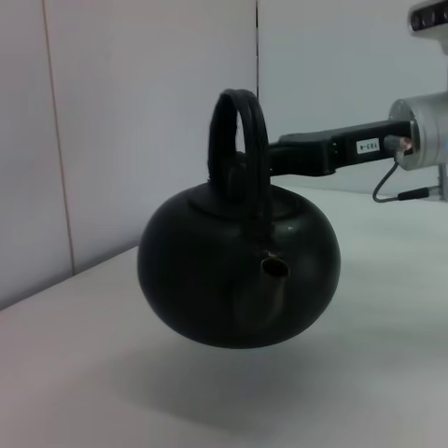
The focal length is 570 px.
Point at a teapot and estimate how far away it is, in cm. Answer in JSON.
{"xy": [239, 256], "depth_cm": 30.9}
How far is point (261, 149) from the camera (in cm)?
30.6
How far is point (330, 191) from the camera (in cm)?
88.9
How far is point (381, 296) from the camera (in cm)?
51.9
